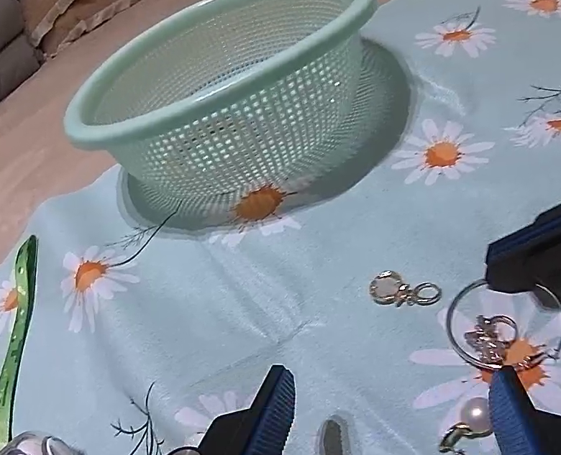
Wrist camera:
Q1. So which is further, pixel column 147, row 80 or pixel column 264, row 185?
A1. Pixel column 147, row 80.

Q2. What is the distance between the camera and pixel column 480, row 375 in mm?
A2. 131 mm.

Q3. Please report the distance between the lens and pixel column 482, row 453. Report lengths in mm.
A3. 112 mm.

